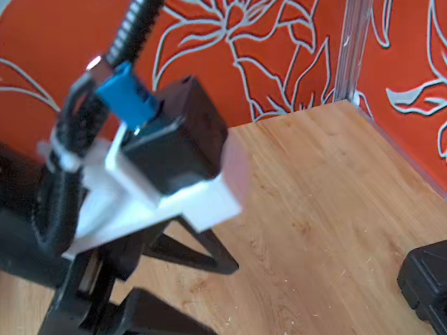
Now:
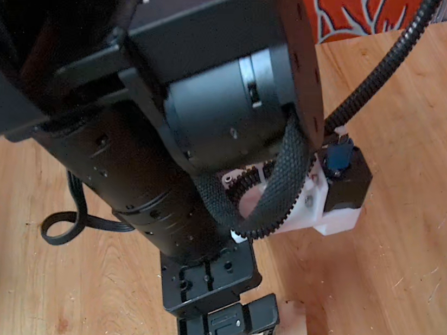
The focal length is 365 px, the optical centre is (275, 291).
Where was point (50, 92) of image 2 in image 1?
moved
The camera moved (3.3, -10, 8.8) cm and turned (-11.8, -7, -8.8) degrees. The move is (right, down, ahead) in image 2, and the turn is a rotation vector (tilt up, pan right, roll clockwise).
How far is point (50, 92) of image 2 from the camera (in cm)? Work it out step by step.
Same point in image 1: it moved, so can't triangulate
Depth by eye ≈ 12.7 cm
